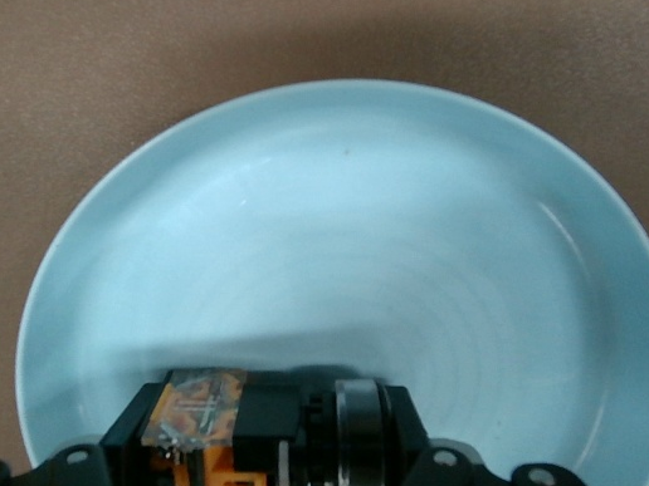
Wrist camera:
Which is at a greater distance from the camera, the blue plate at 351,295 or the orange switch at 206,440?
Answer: The blue plate is the farther one.
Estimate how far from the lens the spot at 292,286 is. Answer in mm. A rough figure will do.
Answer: Around 142 mm.
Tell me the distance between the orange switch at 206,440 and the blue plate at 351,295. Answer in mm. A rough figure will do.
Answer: 56 mm or so.
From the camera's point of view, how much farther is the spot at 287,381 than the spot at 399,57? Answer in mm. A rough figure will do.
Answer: Depth difference is 20 mm.
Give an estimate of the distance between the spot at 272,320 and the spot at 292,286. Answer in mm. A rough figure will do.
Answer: My estimate is 12 mm.
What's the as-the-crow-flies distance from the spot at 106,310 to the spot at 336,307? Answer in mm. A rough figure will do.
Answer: It comes to 67 mm.
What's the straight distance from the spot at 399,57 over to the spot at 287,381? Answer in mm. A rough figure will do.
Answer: Somewhere around 100 mm.
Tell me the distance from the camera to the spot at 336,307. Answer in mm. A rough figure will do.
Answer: It's roughly 145 mm from the lens.
